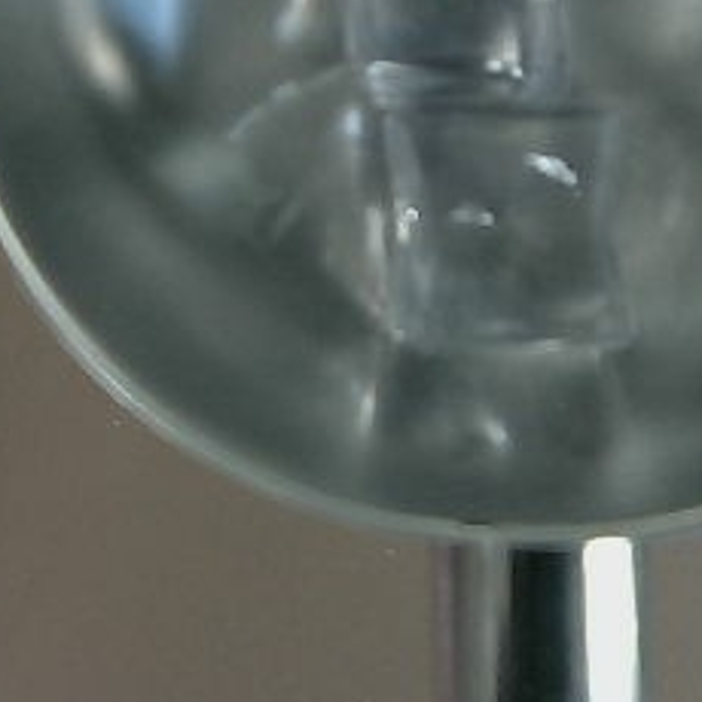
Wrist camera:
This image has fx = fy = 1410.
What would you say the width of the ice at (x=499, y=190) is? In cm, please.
2 cm.
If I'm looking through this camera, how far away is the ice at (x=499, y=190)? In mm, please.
117 mm.
